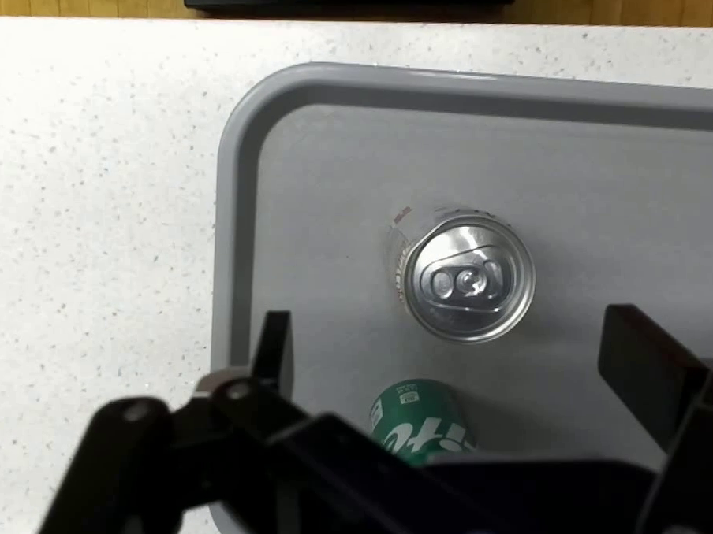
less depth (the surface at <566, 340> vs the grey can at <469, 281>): grey can at <469, 281>
